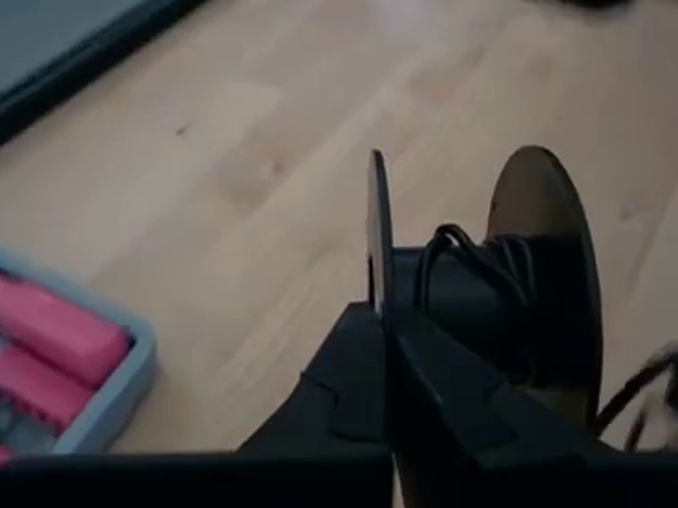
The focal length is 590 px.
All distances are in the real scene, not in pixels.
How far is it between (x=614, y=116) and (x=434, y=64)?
113 mm

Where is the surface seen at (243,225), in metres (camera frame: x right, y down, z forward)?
(-0.048, -0.015, 0.300)

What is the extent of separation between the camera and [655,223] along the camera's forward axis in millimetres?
281

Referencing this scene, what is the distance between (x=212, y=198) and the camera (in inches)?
12.37

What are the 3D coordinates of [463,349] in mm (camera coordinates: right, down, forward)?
(18, 14, 87)

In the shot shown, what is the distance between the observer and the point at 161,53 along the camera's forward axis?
40.6 centimetres

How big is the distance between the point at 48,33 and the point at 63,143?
1907mm

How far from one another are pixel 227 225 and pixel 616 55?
26.4 centimetres

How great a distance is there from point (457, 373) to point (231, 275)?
21.4 cm

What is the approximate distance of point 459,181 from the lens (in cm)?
30.8

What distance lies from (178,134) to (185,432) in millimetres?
186

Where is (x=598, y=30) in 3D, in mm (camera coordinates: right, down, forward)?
(172, -148, 385)

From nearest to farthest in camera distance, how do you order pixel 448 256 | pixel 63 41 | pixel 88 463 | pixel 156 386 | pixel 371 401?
pixel 88 463 < pixel 371 401 < pixel 448 256 < pixel 156 386 < pixel 63 41

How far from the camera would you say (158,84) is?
0.384m

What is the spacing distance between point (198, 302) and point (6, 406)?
0.086m

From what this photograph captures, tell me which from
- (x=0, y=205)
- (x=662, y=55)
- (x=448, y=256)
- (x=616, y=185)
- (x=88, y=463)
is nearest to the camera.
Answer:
(x=88, y=463)

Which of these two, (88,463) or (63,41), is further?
(63,41)

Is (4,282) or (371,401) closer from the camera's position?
(371,401)

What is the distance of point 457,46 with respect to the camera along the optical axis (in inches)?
15.14

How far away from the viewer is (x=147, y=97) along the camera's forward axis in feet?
1.234

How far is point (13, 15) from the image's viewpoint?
204.6 centimetres

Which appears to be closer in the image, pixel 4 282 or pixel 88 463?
pixel 88 463

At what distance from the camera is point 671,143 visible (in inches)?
12.35
